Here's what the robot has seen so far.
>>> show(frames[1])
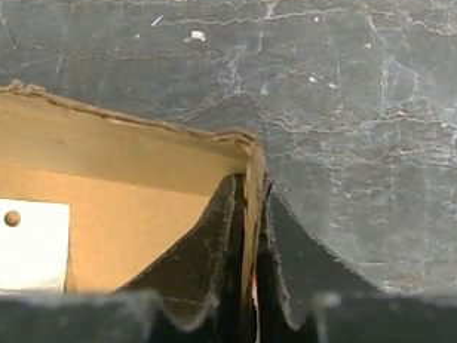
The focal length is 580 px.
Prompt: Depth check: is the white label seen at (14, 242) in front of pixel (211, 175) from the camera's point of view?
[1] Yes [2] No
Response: [2]

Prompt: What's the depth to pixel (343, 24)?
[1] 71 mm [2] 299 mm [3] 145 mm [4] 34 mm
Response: [2]

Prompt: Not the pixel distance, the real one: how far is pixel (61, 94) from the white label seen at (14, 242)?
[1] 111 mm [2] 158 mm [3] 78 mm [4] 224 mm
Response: [3]

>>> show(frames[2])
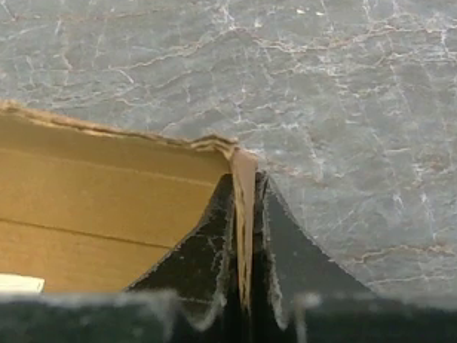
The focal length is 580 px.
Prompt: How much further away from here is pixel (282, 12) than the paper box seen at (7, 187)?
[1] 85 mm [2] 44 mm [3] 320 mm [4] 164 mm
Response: [1]

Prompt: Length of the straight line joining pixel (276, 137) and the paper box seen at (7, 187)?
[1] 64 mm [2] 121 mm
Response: [2]

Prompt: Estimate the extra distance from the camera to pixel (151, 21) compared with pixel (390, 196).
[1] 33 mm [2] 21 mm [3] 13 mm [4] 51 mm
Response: [4]

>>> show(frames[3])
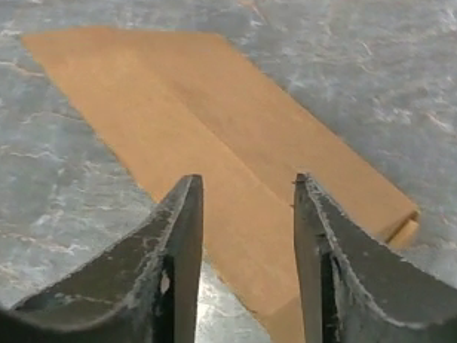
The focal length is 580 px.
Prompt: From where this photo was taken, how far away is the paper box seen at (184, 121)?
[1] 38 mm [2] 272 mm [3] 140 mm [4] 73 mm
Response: [2]

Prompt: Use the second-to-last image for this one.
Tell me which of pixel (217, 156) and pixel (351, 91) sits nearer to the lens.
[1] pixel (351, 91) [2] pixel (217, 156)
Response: [2]

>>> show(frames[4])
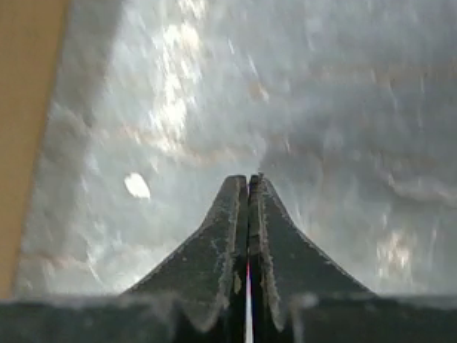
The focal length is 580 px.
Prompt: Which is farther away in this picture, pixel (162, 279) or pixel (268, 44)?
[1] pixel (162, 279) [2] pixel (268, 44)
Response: [2]

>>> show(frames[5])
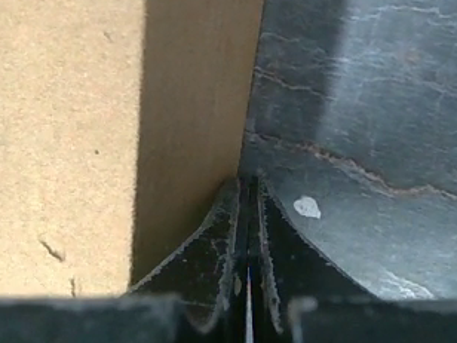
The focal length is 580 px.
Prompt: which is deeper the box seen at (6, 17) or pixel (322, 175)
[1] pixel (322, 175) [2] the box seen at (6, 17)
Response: [1]

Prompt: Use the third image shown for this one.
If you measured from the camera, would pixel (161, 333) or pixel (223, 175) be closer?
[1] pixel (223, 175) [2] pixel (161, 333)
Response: [2]

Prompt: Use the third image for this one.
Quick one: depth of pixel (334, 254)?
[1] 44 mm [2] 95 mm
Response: [2]

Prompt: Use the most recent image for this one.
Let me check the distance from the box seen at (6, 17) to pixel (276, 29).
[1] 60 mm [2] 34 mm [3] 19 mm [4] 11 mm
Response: [1]

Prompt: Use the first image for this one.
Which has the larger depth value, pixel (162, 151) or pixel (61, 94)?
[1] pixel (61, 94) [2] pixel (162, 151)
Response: [1]

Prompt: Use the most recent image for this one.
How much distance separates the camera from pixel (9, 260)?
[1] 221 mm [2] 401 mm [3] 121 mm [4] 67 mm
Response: [3]

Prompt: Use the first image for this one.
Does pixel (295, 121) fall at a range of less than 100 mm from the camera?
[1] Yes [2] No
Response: [2]

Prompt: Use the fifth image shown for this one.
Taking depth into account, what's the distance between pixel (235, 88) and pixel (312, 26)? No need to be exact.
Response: 22 mm

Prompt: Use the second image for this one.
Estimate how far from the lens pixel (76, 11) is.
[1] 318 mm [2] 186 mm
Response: [1]

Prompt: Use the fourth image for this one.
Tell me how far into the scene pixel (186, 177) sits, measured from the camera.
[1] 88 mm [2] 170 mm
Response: [2]

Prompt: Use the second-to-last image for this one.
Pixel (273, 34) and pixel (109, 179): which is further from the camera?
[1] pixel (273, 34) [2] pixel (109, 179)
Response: [2]

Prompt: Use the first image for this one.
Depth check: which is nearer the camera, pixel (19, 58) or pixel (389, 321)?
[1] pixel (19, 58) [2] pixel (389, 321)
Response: [2]

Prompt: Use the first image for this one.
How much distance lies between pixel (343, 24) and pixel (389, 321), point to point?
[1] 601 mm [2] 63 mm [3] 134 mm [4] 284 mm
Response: [4]

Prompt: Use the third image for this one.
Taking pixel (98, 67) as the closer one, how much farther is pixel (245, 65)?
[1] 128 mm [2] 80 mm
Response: [2]

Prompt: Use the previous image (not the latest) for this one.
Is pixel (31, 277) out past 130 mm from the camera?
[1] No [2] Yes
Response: [2]

